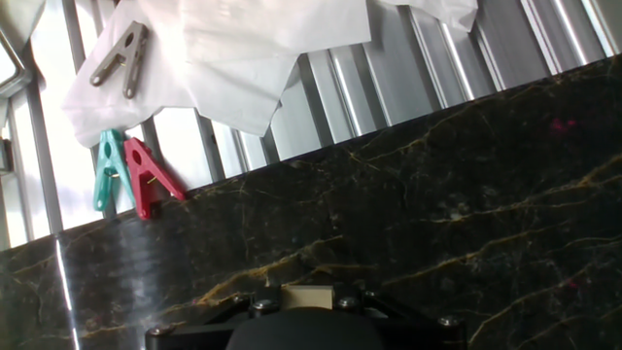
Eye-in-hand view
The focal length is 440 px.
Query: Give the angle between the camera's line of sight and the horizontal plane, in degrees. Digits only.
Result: 79
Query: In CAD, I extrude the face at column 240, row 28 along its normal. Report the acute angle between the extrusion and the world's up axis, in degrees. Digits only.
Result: 4
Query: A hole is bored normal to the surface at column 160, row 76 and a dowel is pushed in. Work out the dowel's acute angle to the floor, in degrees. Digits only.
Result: 84
